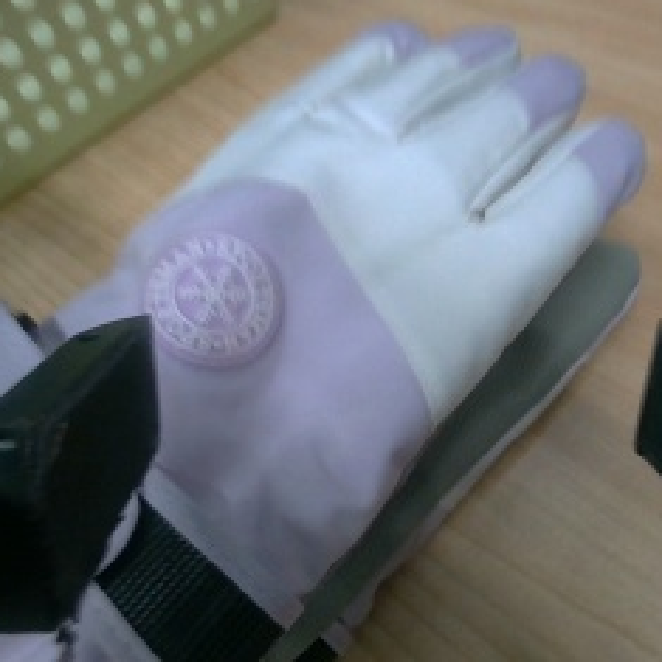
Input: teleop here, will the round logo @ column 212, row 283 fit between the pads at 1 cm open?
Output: No
